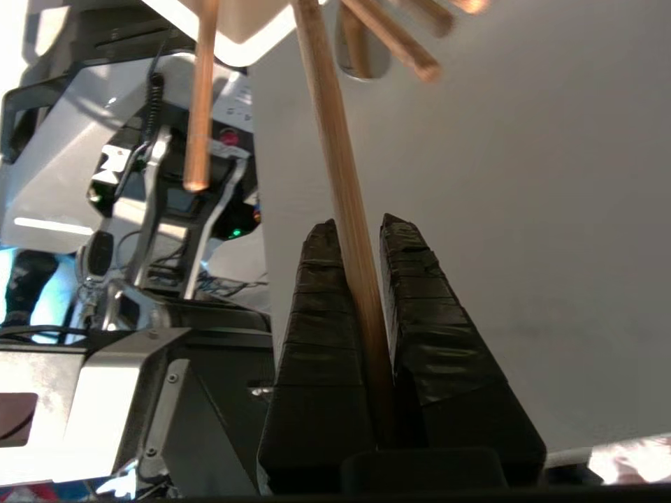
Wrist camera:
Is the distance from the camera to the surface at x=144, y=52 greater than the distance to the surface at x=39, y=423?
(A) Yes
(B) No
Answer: A
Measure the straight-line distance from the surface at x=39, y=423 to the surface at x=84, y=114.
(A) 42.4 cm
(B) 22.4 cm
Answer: A
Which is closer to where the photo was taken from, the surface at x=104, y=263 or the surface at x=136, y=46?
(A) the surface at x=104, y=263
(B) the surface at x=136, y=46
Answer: A
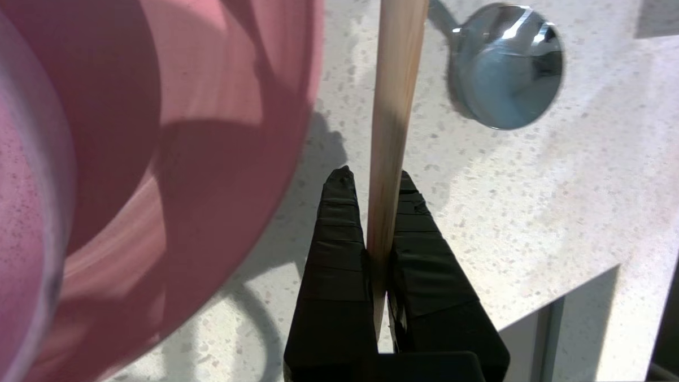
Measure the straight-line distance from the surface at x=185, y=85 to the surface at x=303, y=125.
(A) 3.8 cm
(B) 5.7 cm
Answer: A
